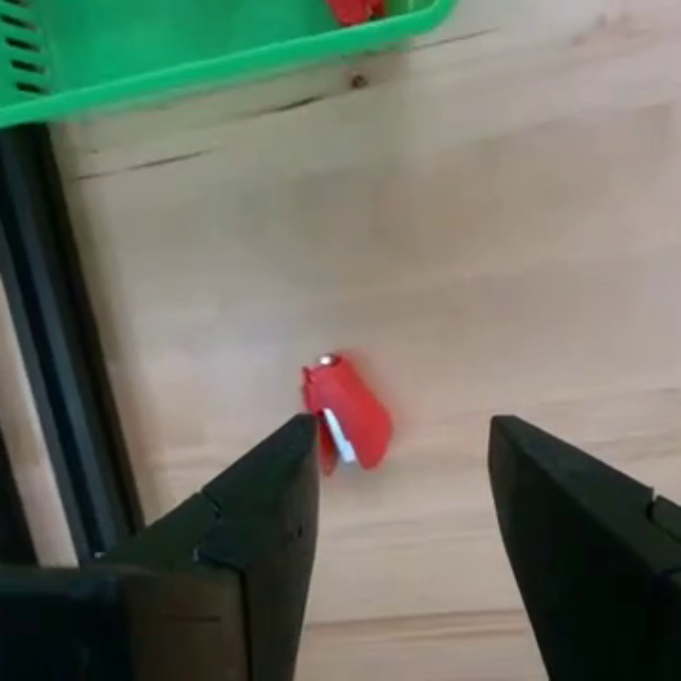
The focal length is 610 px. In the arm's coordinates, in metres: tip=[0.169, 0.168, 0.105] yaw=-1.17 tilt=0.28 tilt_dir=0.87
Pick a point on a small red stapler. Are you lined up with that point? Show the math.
Small red stapler: at (347, 411)
Where the gripper would land: (416, 370)
Error right in the image ~ -0.023 m
Error up in the image ~ -0.012 m
Image right, in the arm's axes = (cos(yaw), sin(yaw)) = (cos(-1.17), sin(-1.17)) = (0.390, -0.921)
Image up, in the arm's axes = (-sin(yaw), cos(yaw)) = (0.921, 0.390)
Move = error right * image right + error up * image up = -0.023 * (0.390, -0.921) + (-0.012) * (0.921, 0.390) = (-0.020, 0.017) m
New position = tip + move = (0.169, 0.168) + (-0.020, 0.017) = (0.149, 0.185) m
Distance to move = sqrt((-0.020)**2 + 0.017**2) = 0.026 m
Lined up (within 0.02 m)? 0.026 >= 0.02, so no
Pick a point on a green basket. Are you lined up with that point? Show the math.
Green basket: at (156, 46)
Where the gripper would land: (416, 370)
Error right in the image ~ -0.090 m
Error up in the image ~ 0.112 m
Image right, in the arm's axes = (cos(yaw), sin(yaw)) = (cos(-1.17), sin(-1.17)) = (0.390, -0.921)
Image up, in the arm's axes = (-sin(yaw), cos(yaw)) = (0.921, 0.390)
Move = error right * image right + error up * image up = -0.090 * (0.390, -0.921) + 0.112 * (0.921, 0.390) = (0.068, 0.127) m
New position = tip + move = (0.169, 0.168) + (0.068, 0.127) = (0.237, 0.295) m
Distance to move = sqrt(0.068**2 + 0.127**2) = 0.144 m
Lined up (within 0.02 m)? 0.144 >= 0.02, so no
